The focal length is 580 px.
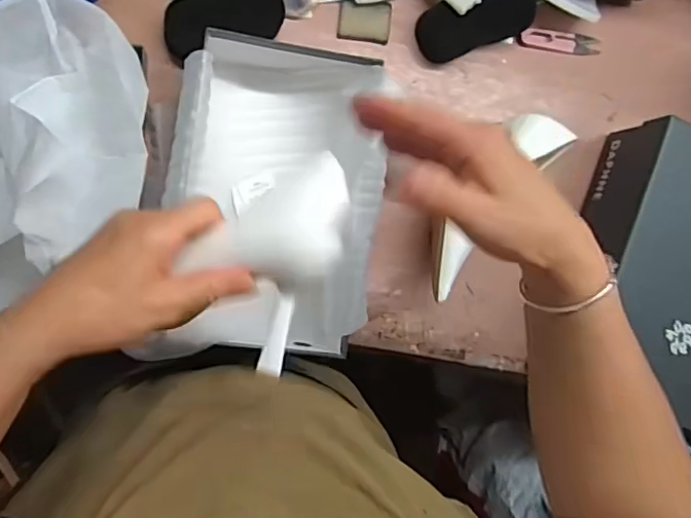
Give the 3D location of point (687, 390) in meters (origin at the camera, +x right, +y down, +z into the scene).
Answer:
(0.342, 0.131, 0.647)

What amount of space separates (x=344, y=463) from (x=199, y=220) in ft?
0.53

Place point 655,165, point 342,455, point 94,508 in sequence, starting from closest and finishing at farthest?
1. point 94,508
2. point 342,455
3. point 655,165

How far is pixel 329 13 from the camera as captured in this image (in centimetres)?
64.4

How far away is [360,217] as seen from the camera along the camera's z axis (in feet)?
1.84

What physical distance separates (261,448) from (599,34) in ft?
2.10

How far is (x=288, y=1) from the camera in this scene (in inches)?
24.26

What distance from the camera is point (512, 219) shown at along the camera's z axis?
0.33 m

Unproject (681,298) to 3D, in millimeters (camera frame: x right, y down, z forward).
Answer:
(338, 38, 644)

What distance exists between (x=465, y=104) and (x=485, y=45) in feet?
0.23

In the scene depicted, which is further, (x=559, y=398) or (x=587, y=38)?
(x=587, y=38)

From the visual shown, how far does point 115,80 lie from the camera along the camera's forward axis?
1.693 ft

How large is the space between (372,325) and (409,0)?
372 millimetres

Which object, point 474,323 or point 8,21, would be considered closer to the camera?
point 8,21

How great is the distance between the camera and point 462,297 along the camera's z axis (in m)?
0.69

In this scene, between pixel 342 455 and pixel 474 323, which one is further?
pixel 474 323

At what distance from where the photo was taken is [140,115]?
53.4 centimetres

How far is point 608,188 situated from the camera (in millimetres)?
688

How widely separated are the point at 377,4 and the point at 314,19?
0.07 m

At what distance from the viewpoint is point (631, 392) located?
0.38 meters

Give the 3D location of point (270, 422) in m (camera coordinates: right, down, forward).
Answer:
(-0.049, 0.104, 0.372)

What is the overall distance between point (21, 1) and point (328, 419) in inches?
18.63

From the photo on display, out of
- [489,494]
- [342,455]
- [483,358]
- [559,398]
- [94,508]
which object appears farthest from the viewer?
[489,494]
